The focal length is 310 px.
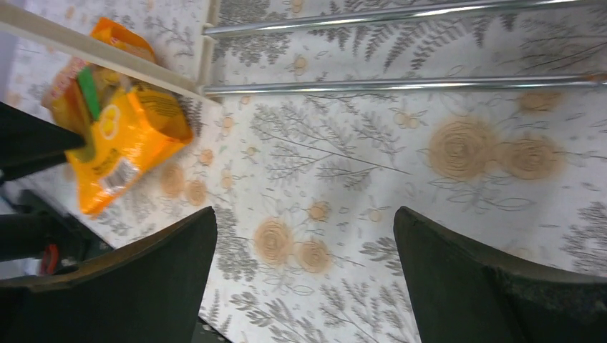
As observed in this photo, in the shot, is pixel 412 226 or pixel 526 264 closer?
pixel 526 264

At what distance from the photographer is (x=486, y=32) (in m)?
0.21

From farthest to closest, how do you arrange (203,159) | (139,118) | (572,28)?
1. (203,159)
2. (139,118)
3. (572,28)

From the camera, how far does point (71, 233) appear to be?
418 millimetres

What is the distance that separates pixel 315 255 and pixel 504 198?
0.15 meters

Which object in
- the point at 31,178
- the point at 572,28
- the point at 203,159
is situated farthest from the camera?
the point at 31,178

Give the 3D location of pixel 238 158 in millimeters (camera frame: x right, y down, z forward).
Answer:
(-66, -16, 304)

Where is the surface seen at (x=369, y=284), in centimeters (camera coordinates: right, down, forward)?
(4.9, 8.4, 23.9)

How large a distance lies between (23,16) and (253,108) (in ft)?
0.55

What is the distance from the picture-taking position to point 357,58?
254 mm

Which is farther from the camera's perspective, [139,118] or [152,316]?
[139,118]

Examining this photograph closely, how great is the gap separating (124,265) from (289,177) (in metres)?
0.20

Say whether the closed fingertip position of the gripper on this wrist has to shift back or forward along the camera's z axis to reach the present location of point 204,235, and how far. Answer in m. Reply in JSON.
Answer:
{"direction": "back", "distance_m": 0.019}

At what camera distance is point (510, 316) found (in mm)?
64

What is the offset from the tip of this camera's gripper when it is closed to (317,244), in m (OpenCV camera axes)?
(0.010, 0.040, 0.111)

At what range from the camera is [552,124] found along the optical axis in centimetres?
19.3

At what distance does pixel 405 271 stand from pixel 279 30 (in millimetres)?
245

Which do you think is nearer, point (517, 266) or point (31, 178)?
point (517, 266)

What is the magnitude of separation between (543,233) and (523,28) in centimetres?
13.4

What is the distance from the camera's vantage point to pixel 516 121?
0.20 metres

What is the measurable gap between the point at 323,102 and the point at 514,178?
0.15m

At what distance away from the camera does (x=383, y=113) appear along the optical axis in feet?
0.79

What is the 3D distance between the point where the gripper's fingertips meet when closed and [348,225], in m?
0.11

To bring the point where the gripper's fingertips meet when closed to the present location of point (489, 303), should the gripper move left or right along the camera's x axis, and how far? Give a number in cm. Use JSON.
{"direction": "right", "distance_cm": 4.3}

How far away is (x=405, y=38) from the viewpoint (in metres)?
0.24

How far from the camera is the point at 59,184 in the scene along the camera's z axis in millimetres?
453

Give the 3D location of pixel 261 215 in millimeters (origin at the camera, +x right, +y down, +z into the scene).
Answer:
(-42, 38, 288)
